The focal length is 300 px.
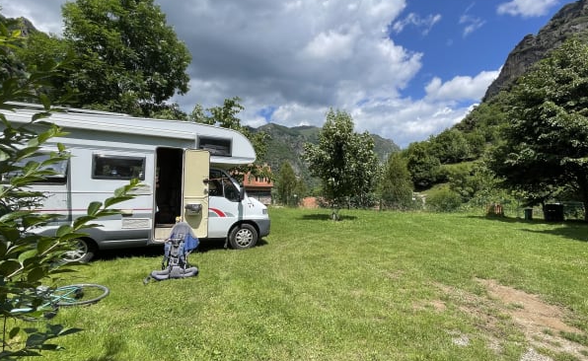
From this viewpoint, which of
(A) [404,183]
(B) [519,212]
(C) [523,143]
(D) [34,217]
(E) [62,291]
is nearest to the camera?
(D) [34,217]

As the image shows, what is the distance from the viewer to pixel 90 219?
3.44ft

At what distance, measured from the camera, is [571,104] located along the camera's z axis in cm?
1456

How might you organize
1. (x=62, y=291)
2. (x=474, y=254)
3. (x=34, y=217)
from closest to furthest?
(x=34, y=217) → (x=62, y=291) → (x=474, y=254)

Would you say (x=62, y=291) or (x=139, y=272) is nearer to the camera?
(x=62, y=291)

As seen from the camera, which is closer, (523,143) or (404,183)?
(523,143)

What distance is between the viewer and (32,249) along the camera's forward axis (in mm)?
1145

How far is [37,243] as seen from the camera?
1.07 metres

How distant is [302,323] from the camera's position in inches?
154

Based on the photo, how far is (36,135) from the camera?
128cm

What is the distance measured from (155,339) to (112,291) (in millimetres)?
2002

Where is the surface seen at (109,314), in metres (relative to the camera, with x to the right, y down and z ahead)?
(-2.47, 1.80, 4.20)

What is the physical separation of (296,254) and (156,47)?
53.8 ft

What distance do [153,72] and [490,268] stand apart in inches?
754

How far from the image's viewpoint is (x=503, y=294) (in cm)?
507

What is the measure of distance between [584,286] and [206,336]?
22.2 ft

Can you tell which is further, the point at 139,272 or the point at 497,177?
the point at 497,177

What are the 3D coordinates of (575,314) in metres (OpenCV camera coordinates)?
(4.25, 2.02, 4.33)

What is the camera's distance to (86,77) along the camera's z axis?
14.6 meters

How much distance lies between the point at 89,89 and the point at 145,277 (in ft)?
46.2

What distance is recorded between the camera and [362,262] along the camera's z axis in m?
6.86

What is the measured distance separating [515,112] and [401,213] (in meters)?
8.70

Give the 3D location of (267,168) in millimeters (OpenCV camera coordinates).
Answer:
(-1491, -726, 18032)
